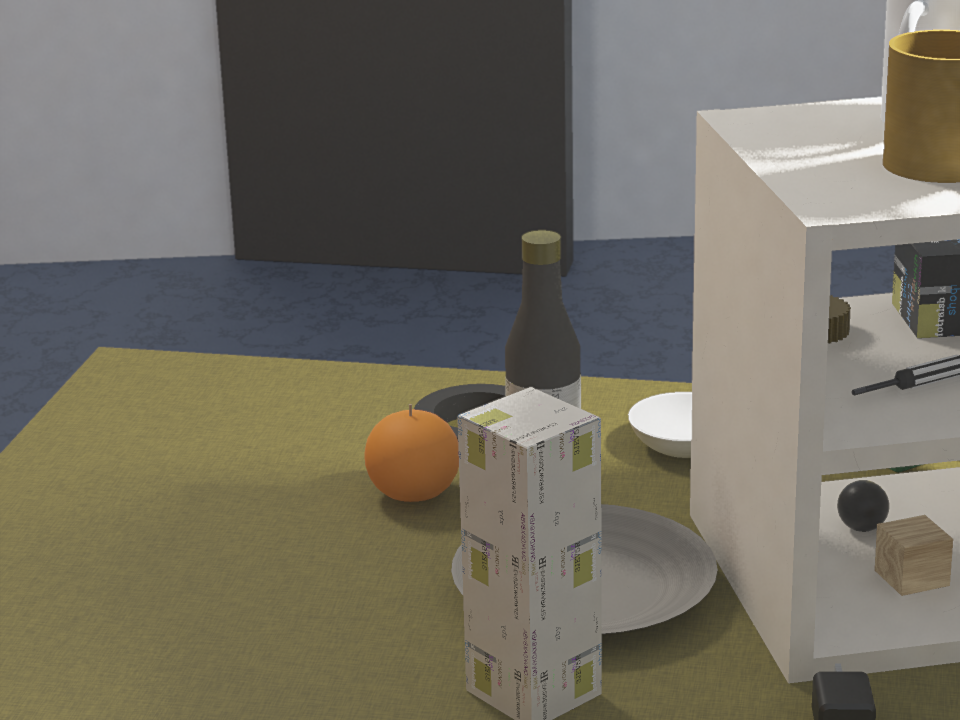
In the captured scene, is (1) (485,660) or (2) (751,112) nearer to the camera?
(1) (485,660)

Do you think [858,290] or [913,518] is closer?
[913,518]

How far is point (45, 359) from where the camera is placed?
4.408 meters

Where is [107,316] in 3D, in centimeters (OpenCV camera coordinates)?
(-81.3, -9.5, 461.5)

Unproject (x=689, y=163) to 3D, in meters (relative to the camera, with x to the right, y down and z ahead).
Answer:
(0.486, -0.456, 4.912)

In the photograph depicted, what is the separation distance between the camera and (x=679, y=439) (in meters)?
1.766

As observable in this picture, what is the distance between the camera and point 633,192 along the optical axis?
493.4cm

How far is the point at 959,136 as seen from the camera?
1.395 meters

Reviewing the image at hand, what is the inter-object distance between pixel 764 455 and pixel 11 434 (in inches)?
111.21

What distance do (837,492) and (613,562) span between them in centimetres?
20.2

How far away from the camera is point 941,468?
5.803 ft

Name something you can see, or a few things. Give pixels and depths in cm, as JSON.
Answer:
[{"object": "box", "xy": [531, 554], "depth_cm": 137.4}, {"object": "ball", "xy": [863, 505], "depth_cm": 161.2}]

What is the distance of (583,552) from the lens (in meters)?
1.408

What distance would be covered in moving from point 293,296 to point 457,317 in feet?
1.288

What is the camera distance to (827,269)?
53.22 inches

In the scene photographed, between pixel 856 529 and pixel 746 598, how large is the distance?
0.122 meters

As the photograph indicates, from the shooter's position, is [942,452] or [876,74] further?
[876,74]

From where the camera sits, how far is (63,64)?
4.743 m
